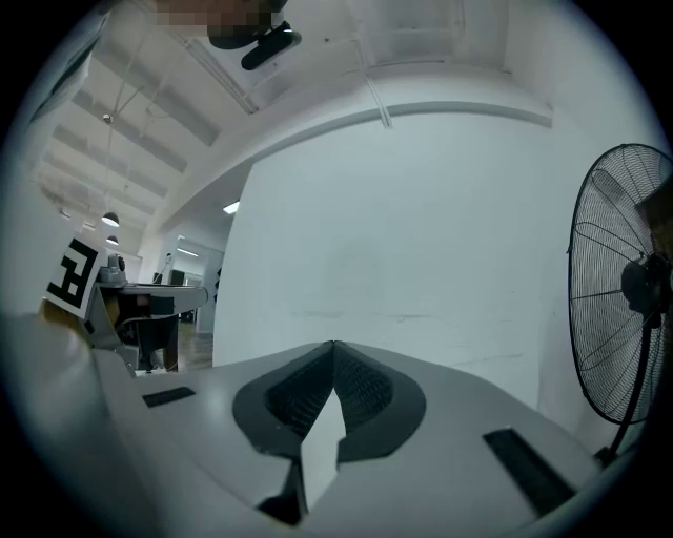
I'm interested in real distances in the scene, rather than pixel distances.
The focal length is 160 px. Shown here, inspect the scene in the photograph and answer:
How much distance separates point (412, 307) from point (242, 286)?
766mm

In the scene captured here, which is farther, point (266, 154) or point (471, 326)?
point (266, 154)

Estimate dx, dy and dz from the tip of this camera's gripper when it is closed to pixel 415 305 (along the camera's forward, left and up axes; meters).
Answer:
(0.349, -0.253, -0.073)

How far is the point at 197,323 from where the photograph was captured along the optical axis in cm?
291.2

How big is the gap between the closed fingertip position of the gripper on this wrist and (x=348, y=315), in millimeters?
434

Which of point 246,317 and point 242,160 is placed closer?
point 246,317

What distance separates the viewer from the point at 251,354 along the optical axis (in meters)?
0.612

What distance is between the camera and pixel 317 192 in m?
0.720

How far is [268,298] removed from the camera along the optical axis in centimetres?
65.5

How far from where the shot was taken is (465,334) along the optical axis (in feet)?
1.237

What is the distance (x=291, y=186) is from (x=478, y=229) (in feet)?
2.876

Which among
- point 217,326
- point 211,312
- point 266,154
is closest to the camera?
point 217,326

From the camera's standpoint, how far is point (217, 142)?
175.6cm

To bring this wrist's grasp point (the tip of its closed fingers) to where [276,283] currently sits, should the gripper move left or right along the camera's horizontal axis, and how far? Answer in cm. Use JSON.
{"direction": "left", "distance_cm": 25.4}

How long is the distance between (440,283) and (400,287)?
0.128m

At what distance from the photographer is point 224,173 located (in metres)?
1.131

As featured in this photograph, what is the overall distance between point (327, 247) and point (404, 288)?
0.320 meters

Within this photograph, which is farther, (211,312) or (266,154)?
(211,312)

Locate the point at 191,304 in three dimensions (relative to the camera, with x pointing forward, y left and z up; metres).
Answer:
(0.148, 0.172, -0.047)

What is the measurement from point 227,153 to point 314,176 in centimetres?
136.7

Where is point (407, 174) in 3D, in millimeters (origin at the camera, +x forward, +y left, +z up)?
(581, -297, 376)

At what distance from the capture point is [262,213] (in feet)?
2.707

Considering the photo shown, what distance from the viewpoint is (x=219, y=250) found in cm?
343.3

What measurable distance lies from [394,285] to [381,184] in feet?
1.378

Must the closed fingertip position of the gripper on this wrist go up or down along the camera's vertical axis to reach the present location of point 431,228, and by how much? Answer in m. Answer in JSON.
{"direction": "up", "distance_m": 0.179}

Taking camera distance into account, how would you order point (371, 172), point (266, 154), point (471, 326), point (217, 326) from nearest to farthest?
point (471, 326) < point (371, 172) < point (217, 326) < point (266, 154)

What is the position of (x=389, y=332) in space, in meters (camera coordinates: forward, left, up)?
(0.461, -0.166, -0.212)
